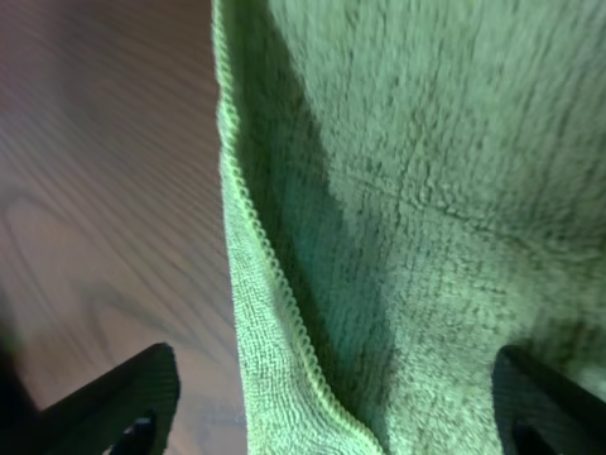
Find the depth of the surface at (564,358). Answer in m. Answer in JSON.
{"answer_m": 0.083}

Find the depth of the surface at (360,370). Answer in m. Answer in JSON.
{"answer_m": 0.113}

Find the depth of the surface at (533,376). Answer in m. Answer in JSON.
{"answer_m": 0.075}

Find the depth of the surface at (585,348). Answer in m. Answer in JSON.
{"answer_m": 0.081}

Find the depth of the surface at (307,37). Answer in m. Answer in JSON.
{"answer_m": 0.105}

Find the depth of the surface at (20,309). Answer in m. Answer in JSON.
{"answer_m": 0.305}

